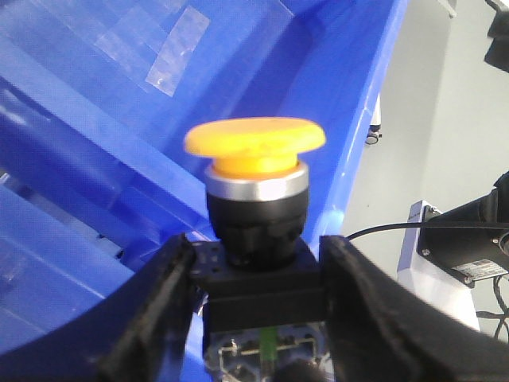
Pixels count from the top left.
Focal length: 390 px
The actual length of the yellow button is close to 3.5 cm.
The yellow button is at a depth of 9.2 cm.
